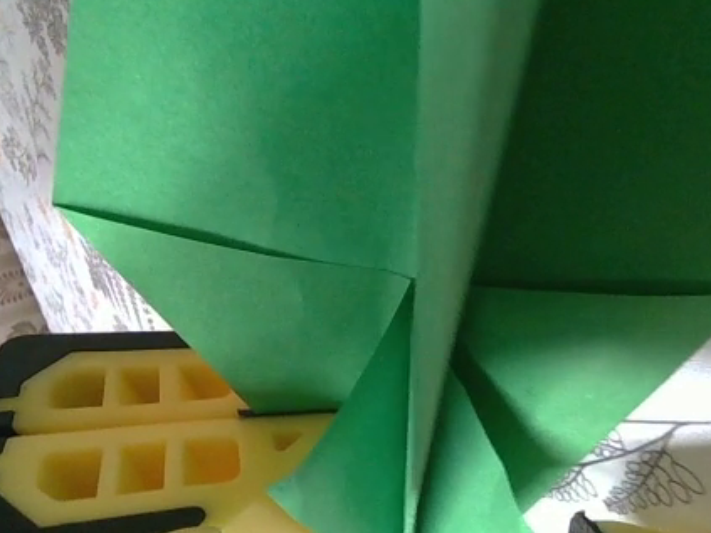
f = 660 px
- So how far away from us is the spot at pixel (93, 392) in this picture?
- 0.135 m
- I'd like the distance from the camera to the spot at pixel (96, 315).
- 0.408 m
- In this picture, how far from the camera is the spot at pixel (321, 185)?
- 0.091 m
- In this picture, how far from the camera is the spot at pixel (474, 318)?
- 0.083 m
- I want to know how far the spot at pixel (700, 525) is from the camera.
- 0.082 m
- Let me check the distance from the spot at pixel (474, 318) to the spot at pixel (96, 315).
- 0.369 m
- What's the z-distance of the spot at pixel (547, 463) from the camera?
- 0.089 m
